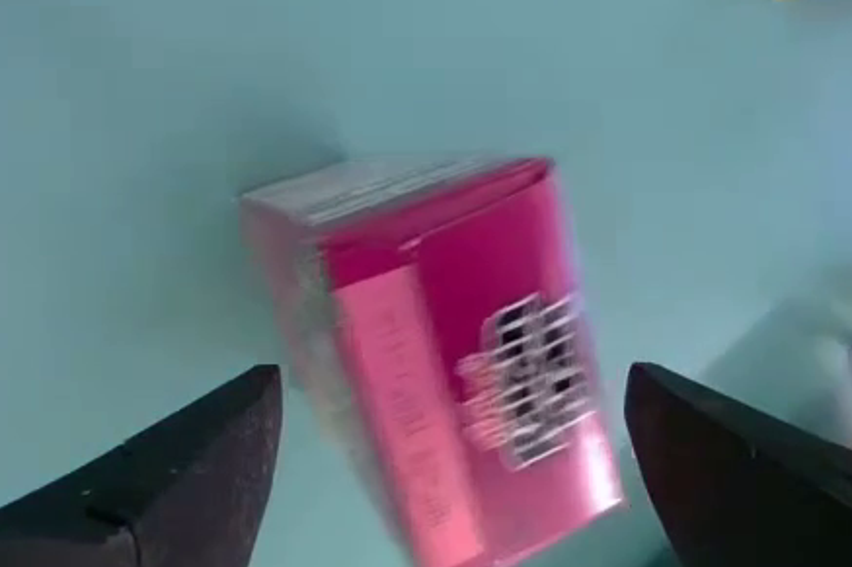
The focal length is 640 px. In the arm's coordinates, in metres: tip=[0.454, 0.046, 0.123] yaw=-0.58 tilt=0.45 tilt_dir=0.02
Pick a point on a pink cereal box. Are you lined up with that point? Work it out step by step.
Pink cereal box: at (433, 361)
Going straight down, the gripper lands at: (460, 395)
Gap right in the image ≈ -0.005 m
Gap up in the image ≈ 0.006 m
Image right, in the arm's axes = (cos(yaw), sin(yaw)) = (cos(-0.58), sin(-0.58)) = (0.836, -0.548)
Image up, in the arm's axes = (-sin(yaw), cos(yaw)) = (0.548, 0.836)
Move = gap right * image right + gap up * image up = -0.005 * (0.836, -0.548) + 0.006 * (0.548, 0.836) = (-0.001, 0.008) m
New position = tip + move = (0.454, 0.046) + (-0.001, 0.008) = (0.453, 0.054) m
Length of the move = sqrt((-0.001)^2 + 0.008^2) = 0.008 m
Lined up (within 0.02 m)? 0.008 < 0.02, so yes
